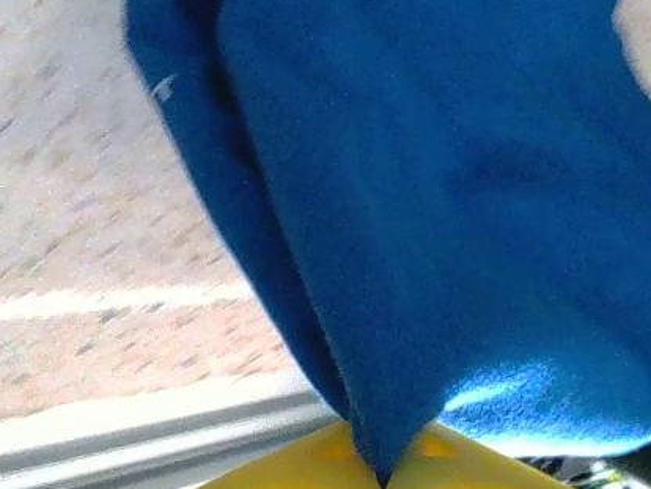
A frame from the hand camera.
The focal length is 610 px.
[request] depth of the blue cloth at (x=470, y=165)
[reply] 228 mm
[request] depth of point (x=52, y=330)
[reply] 204 mm
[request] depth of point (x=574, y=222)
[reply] 227 mm
